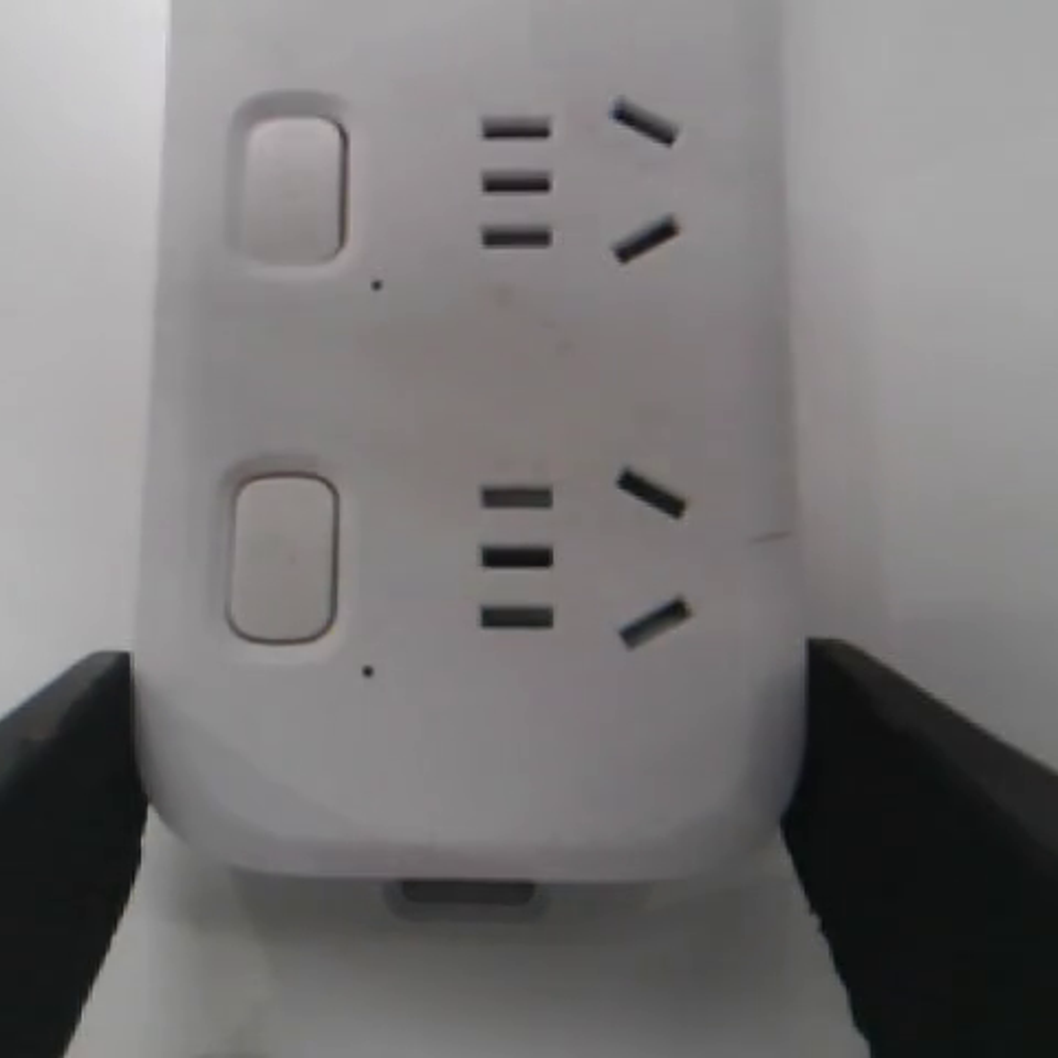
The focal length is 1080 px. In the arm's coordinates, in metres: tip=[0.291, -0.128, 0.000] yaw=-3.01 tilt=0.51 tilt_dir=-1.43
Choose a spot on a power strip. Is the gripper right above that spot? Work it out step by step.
Power strip: pixel (459, 397)
Spot straight below the gripper: (469, 769)
Error right in the picture ~ -0.001 m
Error up in the picture ~ 0.039 m
Picture right, in the arm's axes = (cos(yaw), sin(yaw)) = (cos(-3.01), sin(-3.01)) = (-0.991, -0.131)
Picture up, in the arm's axes = (-sin(yaw), cos(yaw)) = (0.131, -0.991)
Move = error right * picture right + error up * picture up = -0.001 * (-0.991, -0.131) + 0.039 * (0.131, -0.991) = (0.006, -0.039) m
Target = tip + move = (0.291, -0.128) + (0.006, -0.039) = (0.297, -0.167) m
Distance to move = sqrt(0.006**2 + (-0.039)**2) = 0.039 m
Lined up (within 0.02 m)? 0.039 >= 0.02, so no
